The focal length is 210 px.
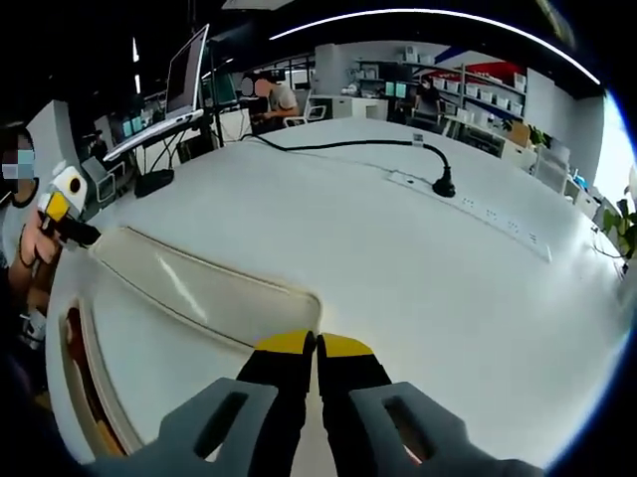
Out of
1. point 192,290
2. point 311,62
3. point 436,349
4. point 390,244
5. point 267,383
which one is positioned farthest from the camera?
point 311,62

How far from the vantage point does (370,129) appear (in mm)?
632

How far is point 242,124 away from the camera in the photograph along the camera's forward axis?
1647 millimetres

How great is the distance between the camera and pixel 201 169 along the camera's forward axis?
39.2 cm

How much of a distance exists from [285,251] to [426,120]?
444.0 cm

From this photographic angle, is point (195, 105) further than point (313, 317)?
Yes

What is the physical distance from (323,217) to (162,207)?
26.5 centimetres

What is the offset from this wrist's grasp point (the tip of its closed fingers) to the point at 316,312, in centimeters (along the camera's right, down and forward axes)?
(-1.1, -0.5, 0.8)

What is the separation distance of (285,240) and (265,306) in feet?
0.254

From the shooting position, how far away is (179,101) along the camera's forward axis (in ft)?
1.364

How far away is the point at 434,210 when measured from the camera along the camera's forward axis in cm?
24.0

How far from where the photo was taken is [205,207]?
26.3cm

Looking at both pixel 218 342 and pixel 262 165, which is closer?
pixel 218 342

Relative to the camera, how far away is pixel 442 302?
0.139m

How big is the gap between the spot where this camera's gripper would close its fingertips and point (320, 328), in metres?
0.010

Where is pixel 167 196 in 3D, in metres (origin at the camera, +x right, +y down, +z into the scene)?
(-0.266, -0.076, 0.307)

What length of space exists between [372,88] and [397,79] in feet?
3.806

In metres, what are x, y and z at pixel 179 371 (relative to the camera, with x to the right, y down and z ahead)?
(-0.093, 0.092, 0.101)

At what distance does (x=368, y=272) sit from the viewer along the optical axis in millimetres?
169

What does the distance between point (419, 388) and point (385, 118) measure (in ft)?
13.583

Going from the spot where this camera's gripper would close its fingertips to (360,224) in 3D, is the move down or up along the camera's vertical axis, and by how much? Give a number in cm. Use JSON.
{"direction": "up", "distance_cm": 7.0}

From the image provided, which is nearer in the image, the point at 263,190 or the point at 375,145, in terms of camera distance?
the point at 263,190

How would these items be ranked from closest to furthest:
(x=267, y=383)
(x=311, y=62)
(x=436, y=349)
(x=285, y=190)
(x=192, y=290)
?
(x=267, y=383) → (x=436, y=349) → (x=192, y=290) → (x=285, y=190) → (x=311, y=62)

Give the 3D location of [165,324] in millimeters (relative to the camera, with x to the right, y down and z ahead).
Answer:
(-121, 70, 128)

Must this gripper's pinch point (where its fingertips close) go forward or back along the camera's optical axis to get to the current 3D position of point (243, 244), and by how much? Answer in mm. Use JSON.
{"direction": "forward", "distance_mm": 73}

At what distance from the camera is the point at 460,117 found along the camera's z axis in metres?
1.954

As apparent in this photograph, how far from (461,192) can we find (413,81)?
4.182 m
